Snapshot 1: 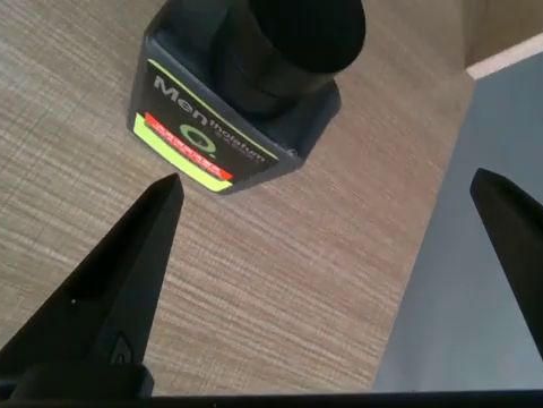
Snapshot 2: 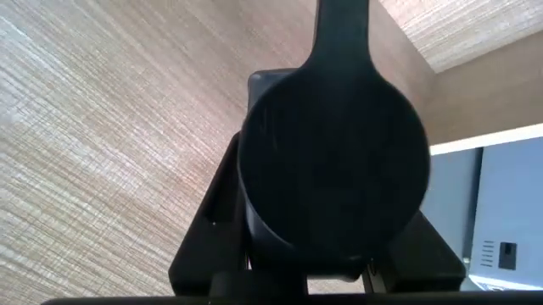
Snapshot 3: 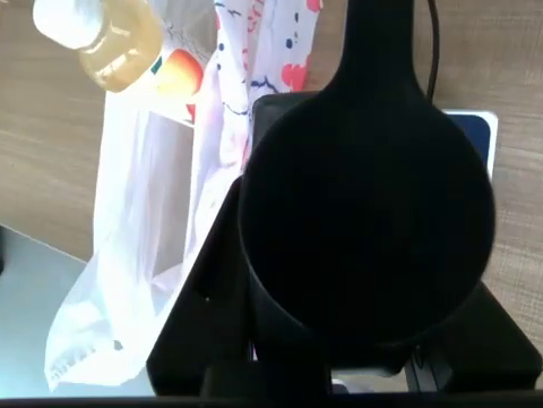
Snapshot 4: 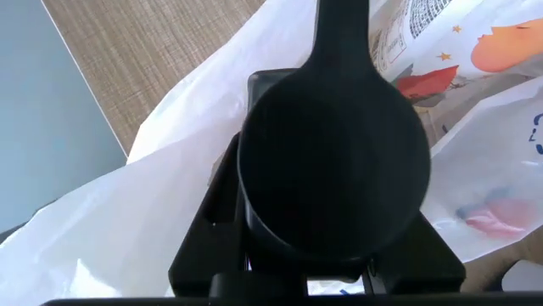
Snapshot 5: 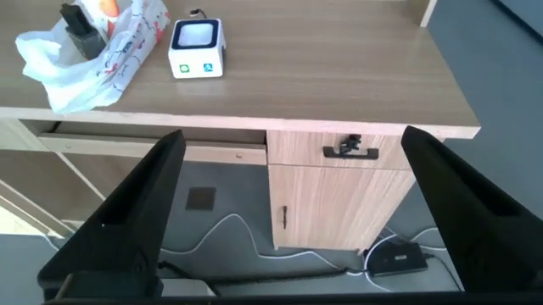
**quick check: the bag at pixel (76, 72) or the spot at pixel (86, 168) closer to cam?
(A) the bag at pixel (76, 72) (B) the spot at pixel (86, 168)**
A

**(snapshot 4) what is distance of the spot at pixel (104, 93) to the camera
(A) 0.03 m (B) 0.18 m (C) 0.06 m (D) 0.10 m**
B

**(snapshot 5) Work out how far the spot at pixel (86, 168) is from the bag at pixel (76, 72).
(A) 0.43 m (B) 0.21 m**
A

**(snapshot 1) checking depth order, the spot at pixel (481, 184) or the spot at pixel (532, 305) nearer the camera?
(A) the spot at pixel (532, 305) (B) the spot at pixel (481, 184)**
A

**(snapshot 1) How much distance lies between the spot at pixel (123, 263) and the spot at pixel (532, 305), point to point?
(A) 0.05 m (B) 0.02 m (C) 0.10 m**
C

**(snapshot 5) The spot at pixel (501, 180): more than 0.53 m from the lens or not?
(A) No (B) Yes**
B

